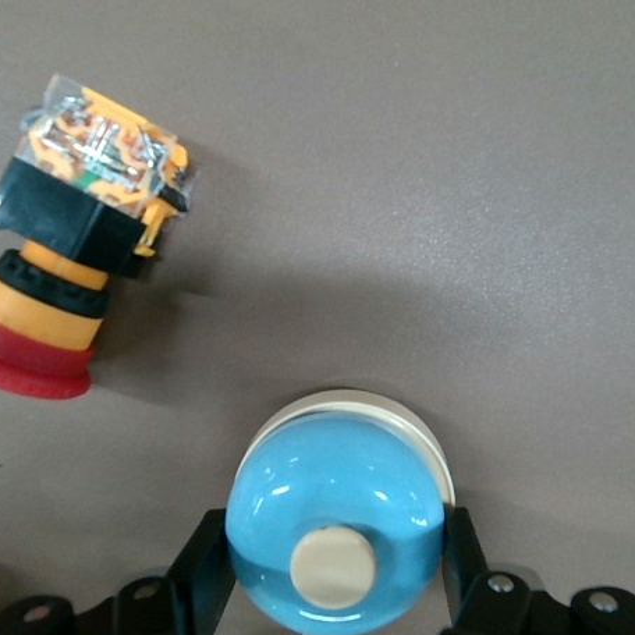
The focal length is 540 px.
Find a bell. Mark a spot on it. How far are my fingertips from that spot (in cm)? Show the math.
Where the fingertips would meet: at (336, 532), depth ~ 16.4 cm
Bell: at (337, 535), depth ~ 12.2 cm
Ahead = object depth - fingertip depth = 12.2 - 16.4 = -4.2 cm
Right of the fingertips ~ 0.3 cm
Down from the fingertips ~ -1.5 cm
Straight-line distance = sqrt(ahead**2 + right**2 + down**2) = sqrt((-4.2)**2 + 0.3**2 + (-1.5)**2) = 4.5 cm
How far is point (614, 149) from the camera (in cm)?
16.1
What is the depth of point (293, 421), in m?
0.143
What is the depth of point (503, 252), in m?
0.163
